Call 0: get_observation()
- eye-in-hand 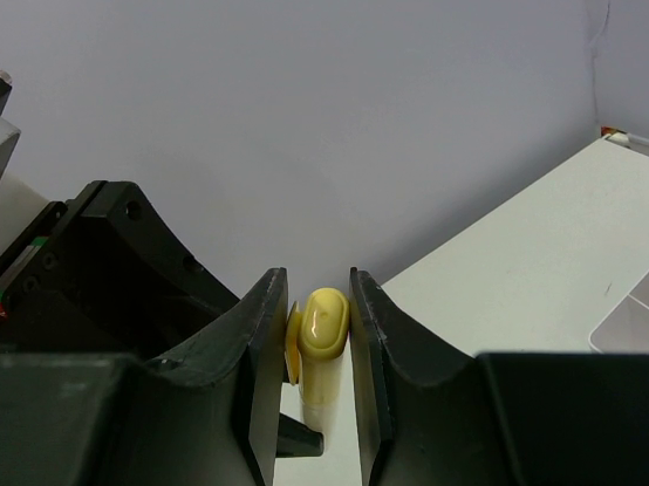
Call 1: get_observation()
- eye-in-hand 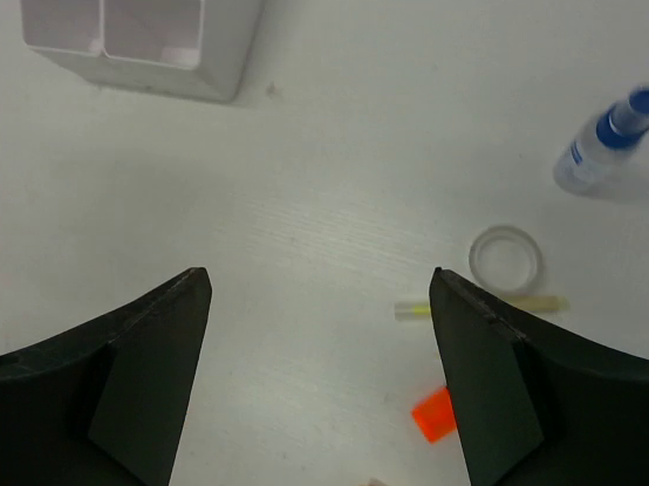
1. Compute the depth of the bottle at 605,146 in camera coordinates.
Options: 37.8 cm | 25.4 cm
25.4 cm
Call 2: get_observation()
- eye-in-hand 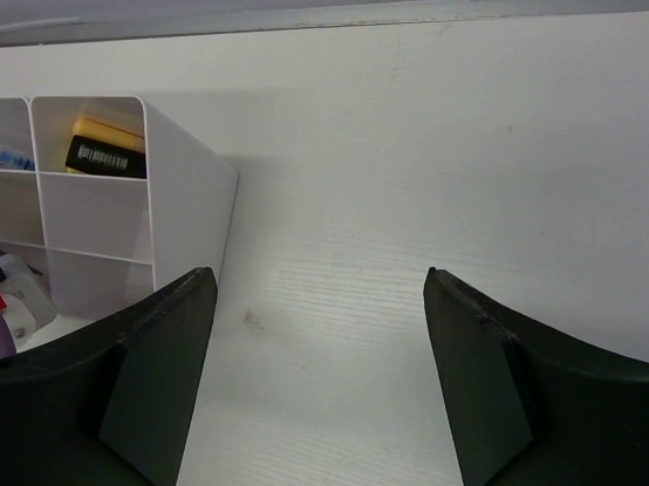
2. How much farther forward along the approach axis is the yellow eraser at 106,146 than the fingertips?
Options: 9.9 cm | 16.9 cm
16.9 cm
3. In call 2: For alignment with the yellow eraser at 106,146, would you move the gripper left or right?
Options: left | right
left
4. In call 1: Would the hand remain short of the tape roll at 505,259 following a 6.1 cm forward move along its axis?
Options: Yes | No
Yes
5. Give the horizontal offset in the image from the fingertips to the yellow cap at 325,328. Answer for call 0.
0.2 cm right
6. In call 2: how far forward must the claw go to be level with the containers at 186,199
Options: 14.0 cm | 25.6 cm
14.0 cm
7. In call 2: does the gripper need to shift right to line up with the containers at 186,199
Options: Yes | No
No
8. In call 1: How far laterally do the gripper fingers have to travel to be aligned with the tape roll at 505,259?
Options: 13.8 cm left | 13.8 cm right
13.8 cm right
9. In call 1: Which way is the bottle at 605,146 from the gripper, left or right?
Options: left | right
right
